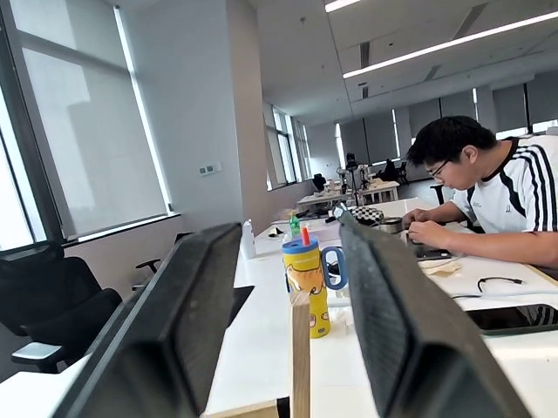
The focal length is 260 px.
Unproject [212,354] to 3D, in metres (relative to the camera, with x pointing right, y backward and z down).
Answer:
(-0.020, -0.073, 0.037)

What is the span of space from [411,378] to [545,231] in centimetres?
93.9

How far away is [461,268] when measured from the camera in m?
0.770

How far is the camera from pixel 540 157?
2.425ft

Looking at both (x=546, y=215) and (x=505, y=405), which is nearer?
(x=505, y=405)

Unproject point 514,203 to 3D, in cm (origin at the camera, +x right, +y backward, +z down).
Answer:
(70.4, -80.4, -5.5)

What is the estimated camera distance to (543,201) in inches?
28.09

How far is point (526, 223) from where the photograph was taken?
0.773 meters

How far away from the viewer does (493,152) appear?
852mm

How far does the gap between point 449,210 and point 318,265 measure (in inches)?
35.70

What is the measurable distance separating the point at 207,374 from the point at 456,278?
818 mm

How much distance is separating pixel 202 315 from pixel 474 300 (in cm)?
71.0

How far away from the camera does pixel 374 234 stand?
78mm

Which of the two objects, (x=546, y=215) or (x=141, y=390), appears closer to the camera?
(x=141, y=390)

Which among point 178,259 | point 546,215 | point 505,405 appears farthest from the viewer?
point 546,215

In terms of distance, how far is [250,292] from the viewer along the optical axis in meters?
0.894

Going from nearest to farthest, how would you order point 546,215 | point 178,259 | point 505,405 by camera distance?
point 505,405 → point 178,259 → point 546,215

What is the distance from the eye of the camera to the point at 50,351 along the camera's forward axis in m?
0.881

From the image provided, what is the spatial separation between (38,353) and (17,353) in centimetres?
11.2

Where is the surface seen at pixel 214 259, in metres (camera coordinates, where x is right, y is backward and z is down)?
(-0.019, -0.073, 0.010)

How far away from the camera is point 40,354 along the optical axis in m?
0.869

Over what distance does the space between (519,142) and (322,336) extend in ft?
2.799
